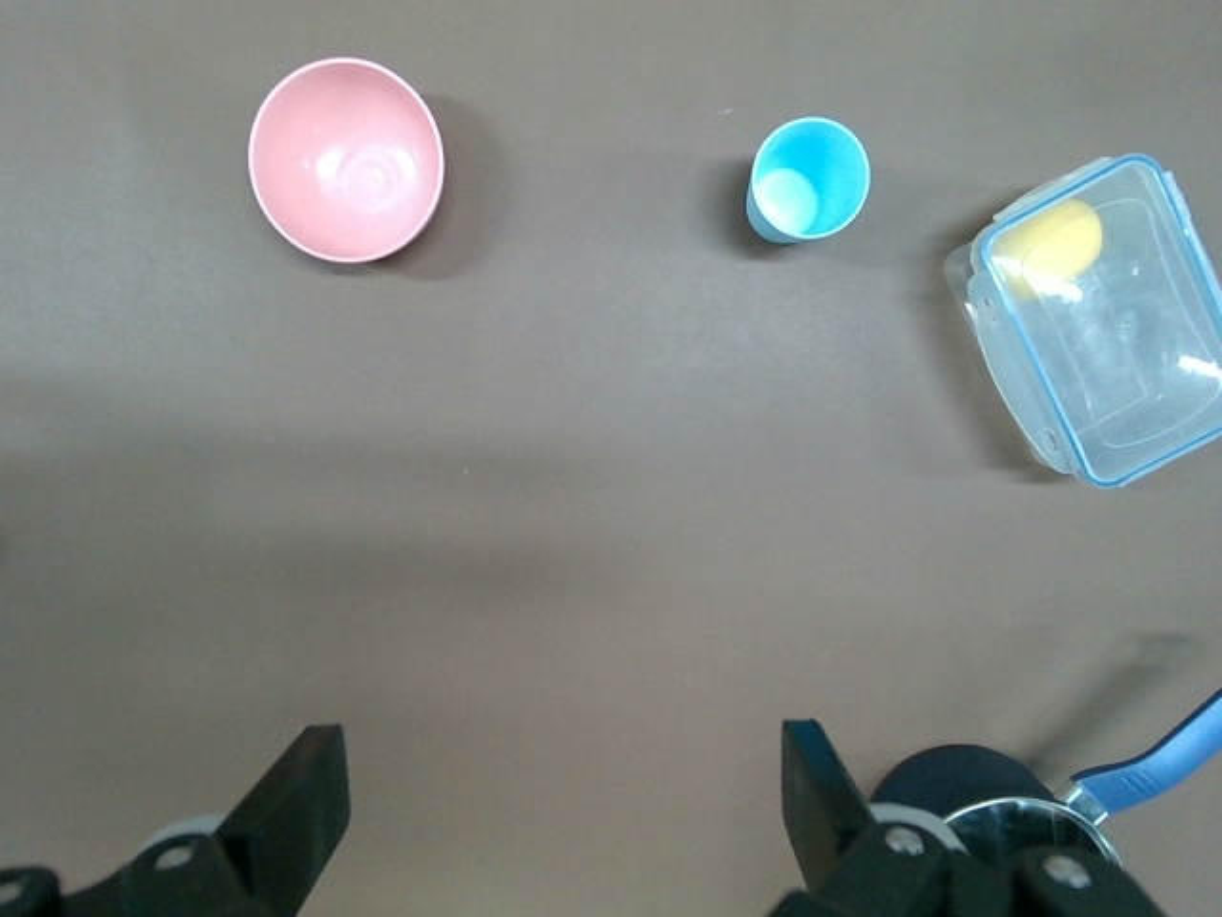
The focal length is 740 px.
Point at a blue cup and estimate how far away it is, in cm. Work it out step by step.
Location: (808, 190)
Edges: (808, 117), (808, 239)
Span in pixels = 239 - 117 = 122 px
Physical span ≈ 8.6 cm
Depth = focal length × physical span / span in pixels = 740 × 8.6 / 122 = 52.2 cm
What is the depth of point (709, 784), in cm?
61.4
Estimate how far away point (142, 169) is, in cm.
55.4
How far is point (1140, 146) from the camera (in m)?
0.548
